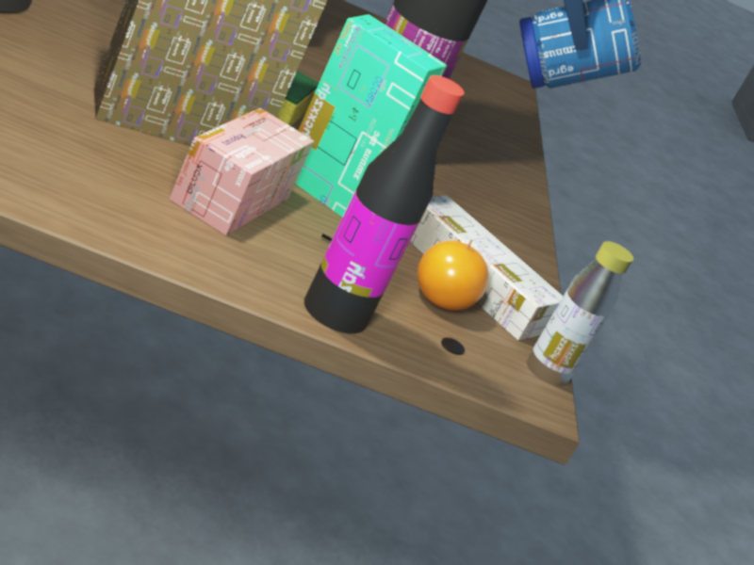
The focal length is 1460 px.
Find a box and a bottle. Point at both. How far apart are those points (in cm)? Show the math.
Box: pixel (240, 170), depth: about 127.5 cm
Bottle: pixel (580, 315), depth: about 128.9 cm
Offset across the image: about 32.4 cm
Depth offset = 128.9 - 127.5 = 1.4 cm
Distance = sqrt(offset across the image^2 + depth offset^2) = sqrt(32.4^2 + 1.4^2) = 32.4 cm
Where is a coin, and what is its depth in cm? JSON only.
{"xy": [452, 346], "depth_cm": 130.4}
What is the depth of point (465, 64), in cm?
194.4
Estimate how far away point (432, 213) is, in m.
1.421
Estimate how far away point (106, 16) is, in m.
1.590
